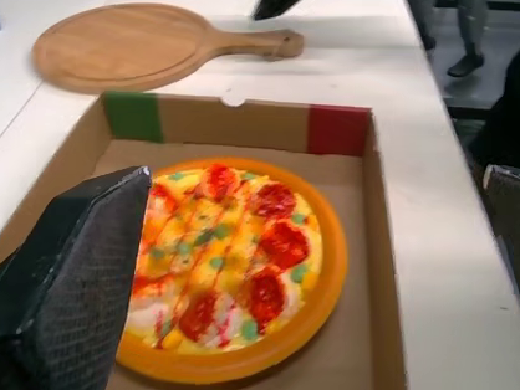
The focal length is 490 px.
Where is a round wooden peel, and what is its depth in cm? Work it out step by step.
Location: (138, 47)
Endpoints: (32, 52), (302, 38)
Apparent size = √((302 - 32)² + (52 - 38)²) = 270 px
True size ≈ 28.6 cm
Distance = focal length · true size / apparent size = 490 · 28.6 / 270 = 51.9 cm
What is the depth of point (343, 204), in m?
0.36
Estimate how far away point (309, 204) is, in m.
0.33
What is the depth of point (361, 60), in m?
0.53
